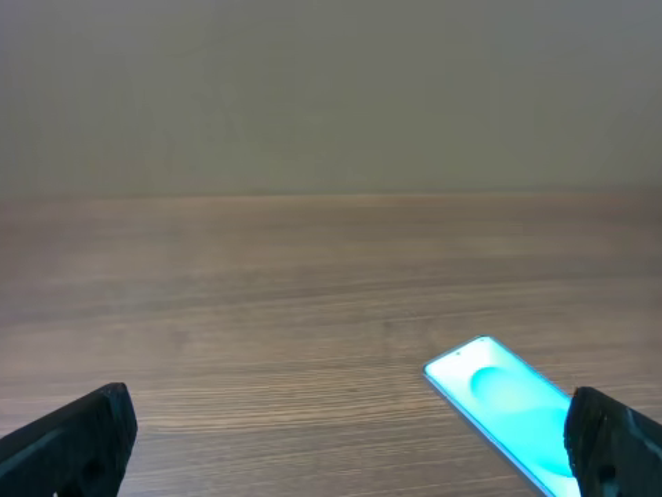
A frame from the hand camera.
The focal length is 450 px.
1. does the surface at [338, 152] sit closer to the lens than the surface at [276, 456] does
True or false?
False
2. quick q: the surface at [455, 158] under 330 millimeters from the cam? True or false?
False
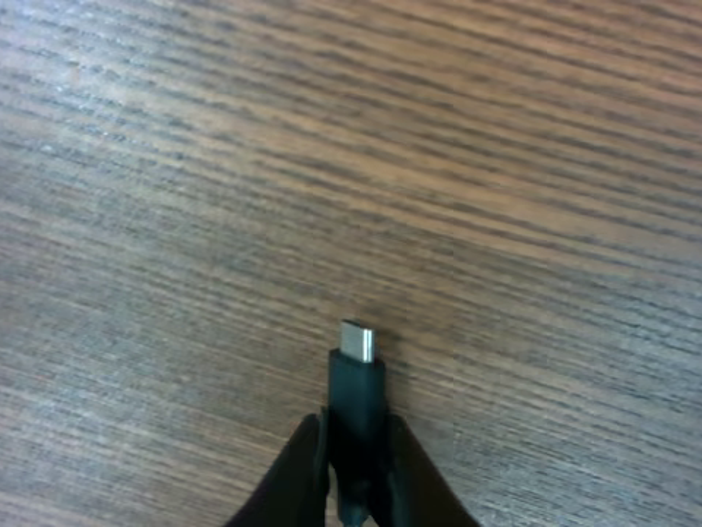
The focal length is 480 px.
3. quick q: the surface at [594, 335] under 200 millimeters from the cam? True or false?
True
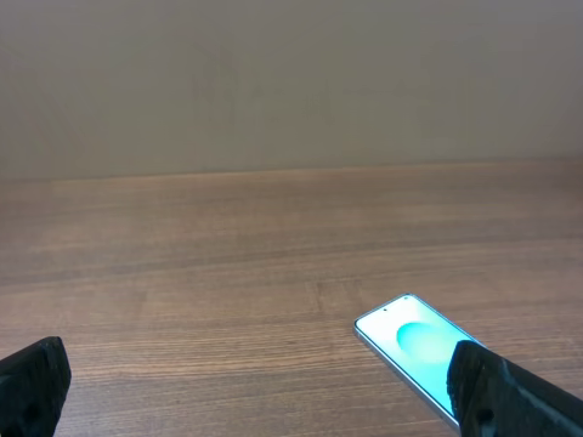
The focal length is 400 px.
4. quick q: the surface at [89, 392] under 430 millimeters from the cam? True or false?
True
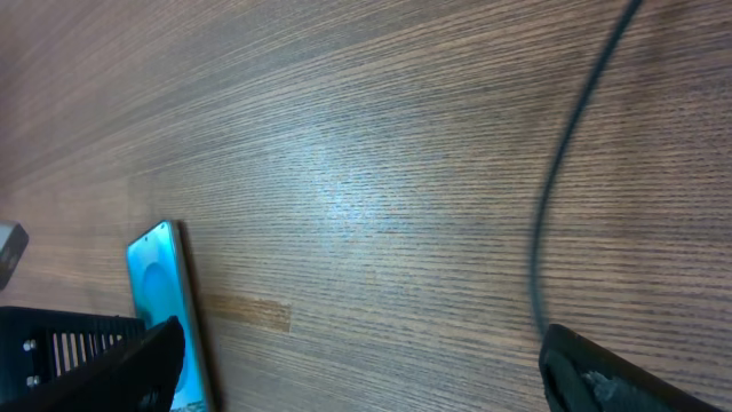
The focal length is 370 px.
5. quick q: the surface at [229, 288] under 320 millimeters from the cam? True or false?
True
